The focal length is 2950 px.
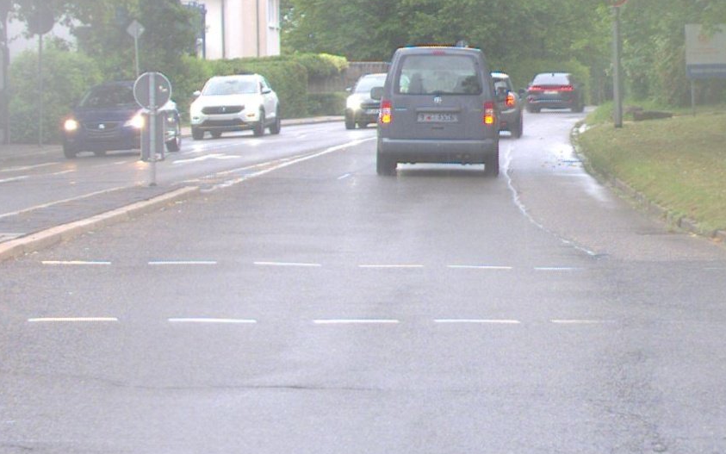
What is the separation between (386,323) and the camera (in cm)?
1715

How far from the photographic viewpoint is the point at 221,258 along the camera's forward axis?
22.1 metres

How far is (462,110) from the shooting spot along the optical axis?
1613 inches

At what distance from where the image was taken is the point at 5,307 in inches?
698

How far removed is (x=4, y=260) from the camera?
21.8 meters

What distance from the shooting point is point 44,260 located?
22.0m

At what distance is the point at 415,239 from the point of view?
25277 millimetres

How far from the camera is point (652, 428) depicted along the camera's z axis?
1249 centimetres
